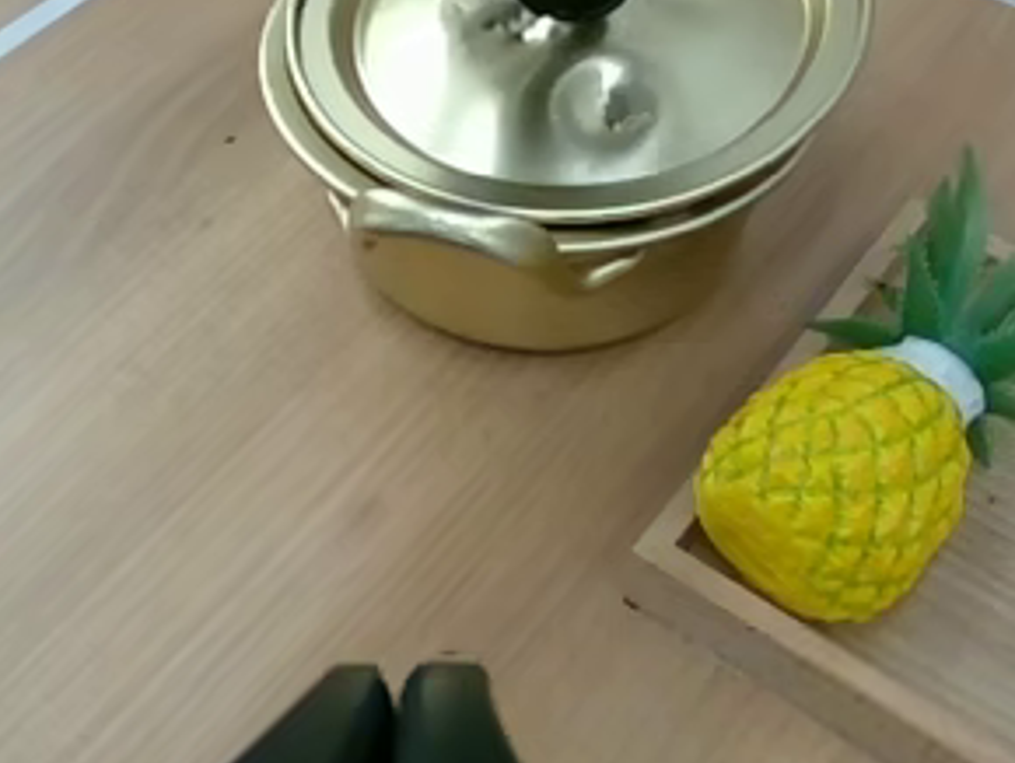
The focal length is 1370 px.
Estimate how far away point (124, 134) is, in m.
0.472
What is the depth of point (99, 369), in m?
0.407
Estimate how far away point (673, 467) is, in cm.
39.0
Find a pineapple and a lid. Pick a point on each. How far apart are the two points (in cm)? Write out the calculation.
Pineapple: pixel (831, 491), depth ≈ 31.0 cm
Lid: pixel (470, 99), depth ≈ 37.5 cm
Difference across the image ≈ 13.3 cm
Depth difference = 37.5 − 31.0 = 6.5 cm
Straight-line distance = √(difference across the image² + depth difference²) = √(13.3² + 6.5²) = 14.8 cm
